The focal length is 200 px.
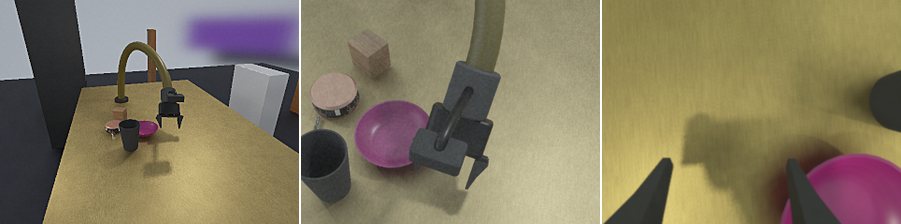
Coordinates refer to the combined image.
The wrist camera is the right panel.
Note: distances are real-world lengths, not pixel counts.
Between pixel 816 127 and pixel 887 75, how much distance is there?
85 mm

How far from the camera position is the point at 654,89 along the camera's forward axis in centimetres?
17.5

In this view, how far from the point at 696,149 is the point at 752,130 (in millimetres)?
55

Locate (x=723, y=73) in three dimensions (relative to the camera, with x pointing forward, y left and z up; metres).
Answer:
(0.185, 0.027, 0.036)

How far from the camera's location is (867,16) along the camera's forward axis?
0.21 metres

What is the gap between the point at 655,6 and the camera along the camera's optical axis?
17.4 centimetres

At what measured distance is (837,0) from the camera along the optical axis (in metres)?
0.20

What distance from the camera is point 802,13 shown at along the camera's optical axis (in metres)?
0.20

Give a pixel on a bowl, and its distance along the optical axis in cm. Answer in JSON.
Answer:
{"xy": [868, 202], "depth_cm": 20.5}

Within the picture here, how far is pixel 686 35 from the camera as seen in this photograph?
0.586 feet

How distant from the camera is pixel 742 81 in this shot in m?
0.19

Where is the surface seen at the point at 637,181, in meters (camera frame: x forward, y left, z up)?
(0.175, 0.101, -0.061)

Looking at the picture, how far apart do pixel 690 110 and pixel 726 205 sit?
9.3 centimetres

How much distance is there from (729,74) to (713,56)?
0.077 feet

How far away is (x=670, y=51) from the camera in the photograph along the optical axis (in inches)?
6.95
